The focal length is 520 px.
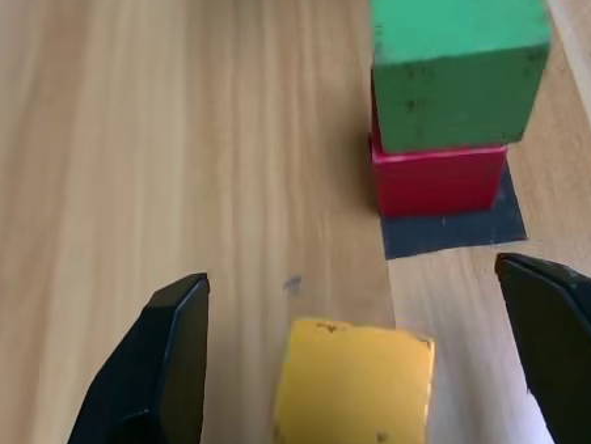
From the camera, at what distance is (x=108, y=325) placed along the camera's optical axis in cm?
19.3

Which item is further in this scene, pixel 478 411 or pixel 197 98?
pixel 197 98

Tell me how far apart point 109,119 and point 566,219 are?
195 millimetres

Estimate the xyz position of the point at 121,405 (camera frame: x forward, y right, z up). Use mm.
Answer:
(77, -27, -28)

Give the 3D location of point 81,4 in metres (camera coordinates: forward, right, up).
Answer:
(0.281, -0.113, 0.115)

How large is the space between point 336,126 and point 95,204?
0.350ft

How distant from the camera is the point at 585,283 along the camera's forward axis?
3.96 inches

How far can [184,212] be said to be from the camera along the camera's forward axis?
21.1 centimetres

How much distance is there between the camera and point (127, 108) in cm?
24.2

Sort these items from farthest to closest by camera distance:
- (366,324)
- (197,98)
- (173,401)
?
(197,98)
(366,324)
(173,401)

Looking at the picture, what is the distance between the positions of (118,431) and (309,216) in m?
0.134

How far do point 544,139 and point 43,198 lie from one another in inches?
8.12

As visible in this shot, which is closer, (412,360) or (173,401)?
(173,401)

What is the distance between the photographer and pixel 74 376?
0.186m

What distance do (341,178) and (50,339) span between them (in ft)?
0.421

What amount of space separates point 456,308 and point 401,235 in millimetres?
33

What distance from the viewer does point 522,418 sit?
15.4 cm

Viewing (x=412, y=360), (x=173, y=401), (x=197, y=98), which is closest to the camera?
(x=173, y=401)

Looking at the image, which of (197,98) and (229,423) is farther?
(197,98)

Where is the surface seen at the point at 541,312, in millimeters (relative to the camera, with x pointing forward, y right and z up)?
(108, 52, -19)

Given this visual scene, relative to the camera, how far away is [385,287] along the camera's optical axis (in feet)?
0.594

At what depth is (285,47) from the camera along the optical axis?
9.51 inches

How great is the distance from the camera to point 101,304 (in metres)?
0.198
